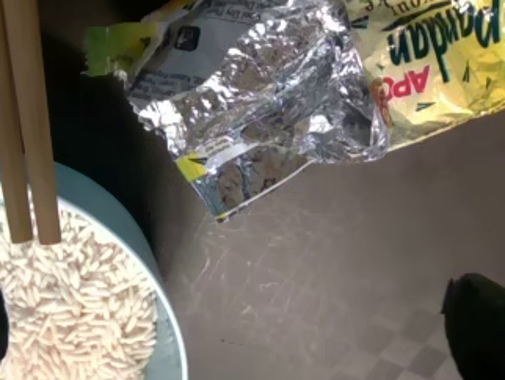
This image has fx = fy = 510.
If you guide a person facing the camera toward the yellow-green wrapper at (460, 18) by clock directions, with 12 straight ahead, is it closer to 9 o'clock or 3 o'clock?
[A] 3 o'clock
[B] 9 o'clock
B

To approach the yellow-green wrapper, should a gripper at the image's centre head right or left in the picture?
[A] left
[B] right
B

